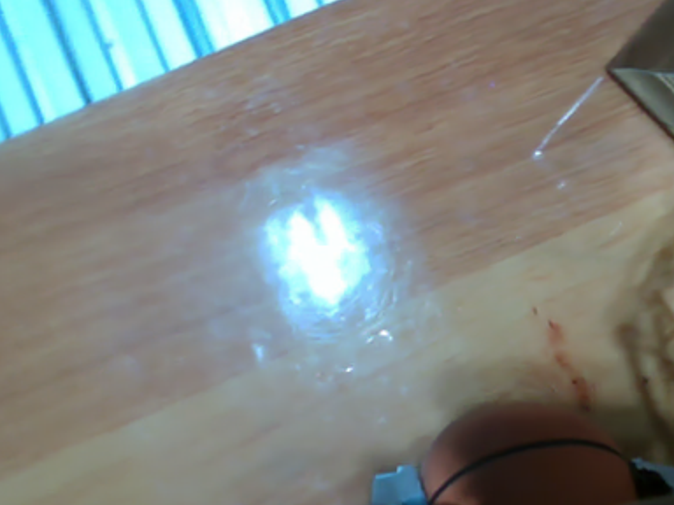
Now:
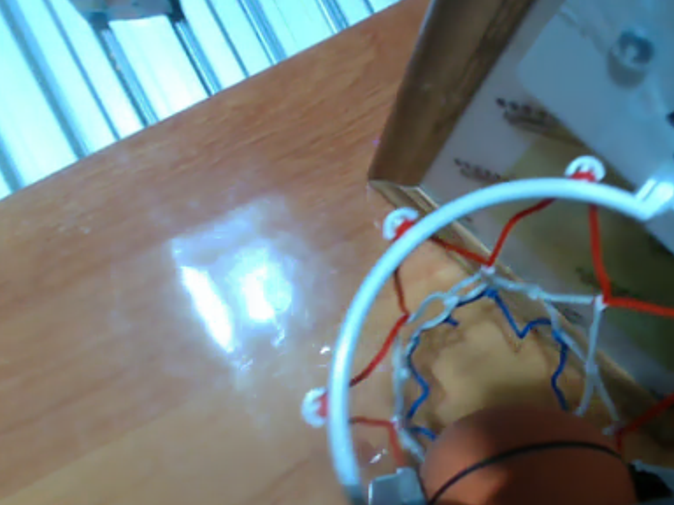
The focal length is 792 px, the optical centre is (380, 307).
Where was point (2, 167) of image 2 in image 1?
[188, 26]
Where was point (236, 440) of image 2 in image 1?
[432, 363]
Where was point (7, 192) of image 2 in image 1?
[192, 57]
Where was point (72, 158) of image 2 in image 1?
[267, 23]
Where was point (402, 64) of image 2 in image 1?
out of view
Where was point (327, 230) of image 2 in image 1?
[553, 126]
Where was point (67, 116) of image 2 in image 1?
out of view
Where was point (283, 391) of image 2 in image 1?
[490, 310]
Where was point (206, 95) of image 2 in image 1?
out of view
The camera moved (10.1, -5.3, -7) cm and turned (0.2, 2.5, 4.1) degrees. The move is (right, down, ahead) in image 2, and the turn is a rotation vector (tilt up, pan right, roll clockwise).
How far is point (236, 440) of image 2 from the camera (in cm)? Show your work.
Match in image 1: (432, 363)
Lens distortion: small
Corrected for the turn = (432, 363) rotated by (-0.2, -2.5, -4.1) degrees = (401, 363)
Parallax in x = 401 − 236 = 165 px
Pixels from centre = 401 − 380 = 21 px
Depth = (focal length × move right − pixels from centre × move ahead) / parallax = (792 × 10.1 − 21 × (-7)) / 165 = (7999.2 − (-147)) / 165 = 8146.2 / 165 = 49.4 cm
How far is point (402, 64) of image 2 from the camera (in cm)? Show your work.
Match in image 1: out of view, so can't triangulate
Estimated depth ≈ 51.1 cm
